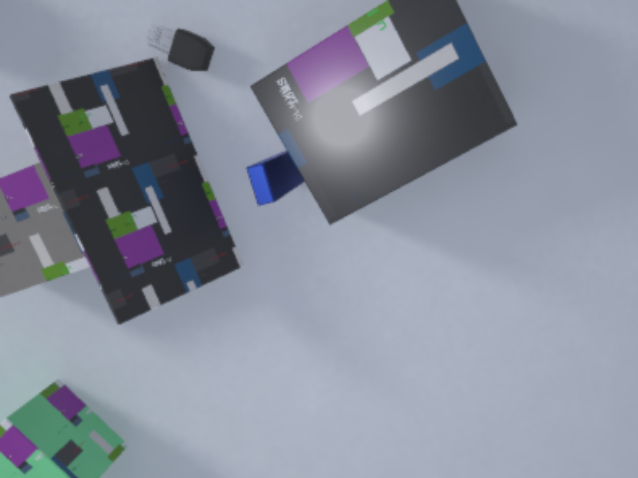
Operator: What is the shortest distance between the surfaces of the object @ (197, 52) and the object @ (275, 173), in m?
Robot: 0.060
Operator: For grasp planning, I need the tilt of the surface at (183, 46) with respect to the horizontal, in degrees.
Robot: 1
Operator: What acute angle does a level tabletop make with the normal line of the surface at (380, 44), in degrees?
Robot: 90
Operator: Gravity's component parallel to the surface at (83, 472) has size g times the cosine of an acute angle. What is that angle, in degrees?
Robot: 0
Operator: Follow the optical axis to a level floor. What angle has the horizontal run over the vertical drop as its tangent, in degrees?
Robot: 19
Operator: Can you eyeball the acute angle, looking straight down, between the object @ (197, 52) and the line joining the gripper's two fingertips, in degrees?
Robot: 23
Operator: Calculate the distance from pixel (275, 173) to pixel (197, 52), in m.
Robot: 0.087
